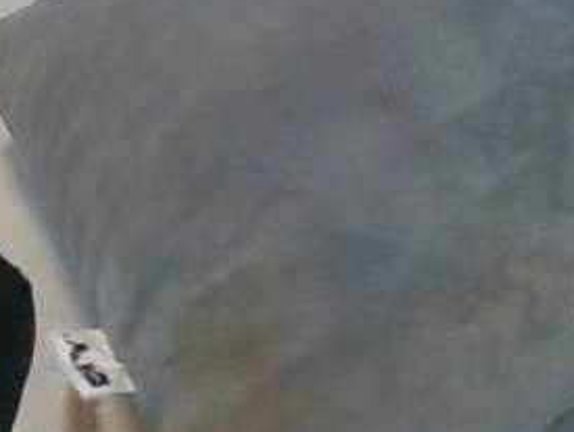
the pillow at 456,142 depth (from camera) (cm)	18.7
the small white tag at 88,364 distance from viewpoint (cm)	21.7
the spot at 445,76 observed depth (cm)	19.3
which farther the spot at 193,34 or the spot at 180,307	spot at 193,34
